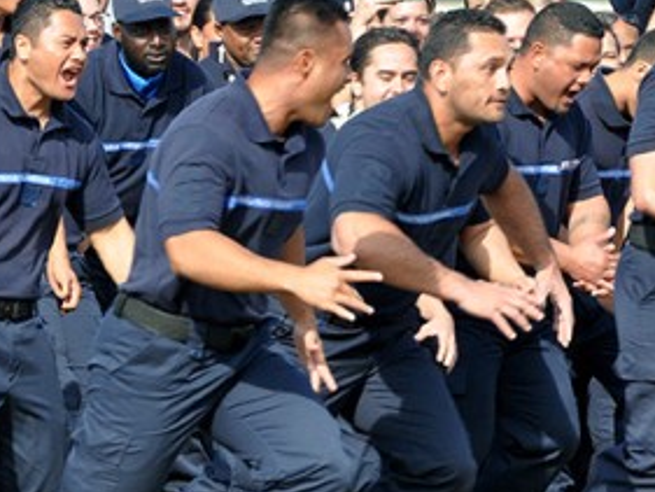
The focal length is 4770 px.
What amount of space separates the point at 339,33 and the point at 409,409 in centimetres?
205

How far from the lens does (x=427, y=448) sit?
1542 centimetres

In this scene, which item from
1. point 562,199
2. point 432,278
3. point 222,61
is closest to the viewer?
point 432,278

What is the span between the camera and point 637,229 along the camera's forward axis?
16115 millimetres

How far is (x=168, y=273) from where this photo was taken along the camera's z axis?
44.6 ft

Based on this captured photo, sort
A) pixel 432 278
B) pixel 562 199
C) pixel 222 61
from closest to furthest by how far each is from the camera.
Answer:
pixel 432 278
pixel 562 199
pixel 222 61

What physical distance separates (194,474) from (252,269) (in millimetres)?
6407

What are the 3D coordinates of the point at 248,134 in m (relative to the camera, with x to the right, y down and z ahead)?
(-0.23, -0.32, 13.72)

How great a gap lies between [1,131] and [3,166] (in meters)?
0.12

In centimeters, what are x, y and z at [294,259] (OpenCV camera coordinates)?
(-10, 4, 1412)

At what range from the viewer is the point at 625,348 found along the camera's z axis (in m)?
16.0

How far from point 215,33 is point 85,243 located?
437cm

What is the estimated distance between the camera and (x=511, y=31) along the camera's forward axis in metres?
19.7

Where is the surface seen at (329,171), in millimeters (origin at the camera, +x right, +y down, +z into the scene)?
(7, -240, 15342)

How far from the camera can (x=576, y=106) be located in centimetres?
1853

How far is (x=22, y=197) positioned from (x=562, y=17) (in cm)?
238

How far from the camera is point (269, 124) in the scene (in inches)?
545

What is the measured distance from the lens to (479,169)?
50.4 ft

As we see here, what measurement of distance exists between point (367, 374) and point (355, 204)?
3.22ft

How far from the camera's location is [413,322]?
15476 mm

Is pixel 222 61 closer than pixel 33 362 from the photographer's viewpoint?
No
